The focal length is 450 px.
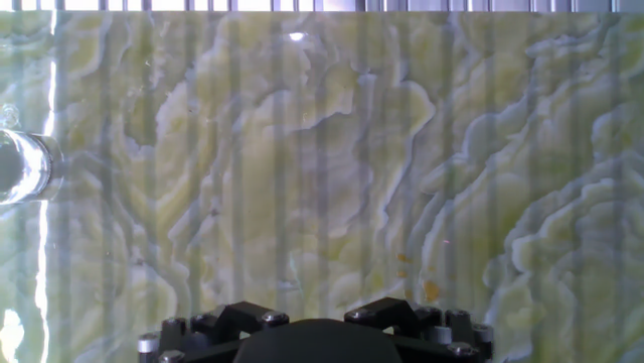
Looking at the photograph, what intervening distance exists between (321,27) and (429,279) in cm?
25.5

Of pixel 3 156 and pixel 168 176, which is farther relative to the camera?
pixel 168 176

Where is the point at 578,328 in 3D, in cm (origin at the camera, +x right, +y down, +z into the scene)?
(23.7, 14.1, 42.8)

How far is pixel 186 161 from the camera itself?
1.380 feet

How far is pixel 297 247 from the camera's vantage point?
0.423 meters

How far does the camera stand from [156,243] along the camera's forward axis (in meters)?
0.420

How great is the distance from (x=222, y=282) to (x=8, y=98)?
0.848ft

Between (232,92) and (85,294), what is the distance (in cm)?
22.9

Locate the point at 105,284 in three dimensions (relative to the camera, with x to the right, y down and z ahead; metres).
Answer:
(-0.201, 0.098, 0.418)

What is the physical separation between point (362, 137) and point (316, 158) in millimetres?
48

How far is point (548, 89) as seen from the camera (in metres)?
0.427

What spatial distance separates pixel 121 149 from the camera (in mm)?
419

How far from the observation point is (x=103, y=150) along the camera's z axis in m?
0.419

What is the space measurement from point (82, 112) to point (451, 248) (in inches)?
14.30

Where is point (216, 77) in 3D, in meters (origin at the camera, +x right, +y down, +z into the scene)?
(-0.100, -0.093, 0.421)

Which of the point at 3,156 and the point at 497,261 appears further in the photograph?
the point at 497,261

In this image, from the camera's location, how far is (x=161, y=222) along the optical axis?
0.420 meters

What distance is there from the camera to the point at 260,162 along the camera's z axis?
42.2cm

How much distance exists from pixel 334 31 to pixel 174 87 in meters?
0.157

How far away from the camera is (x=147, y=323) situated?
16.53 inches
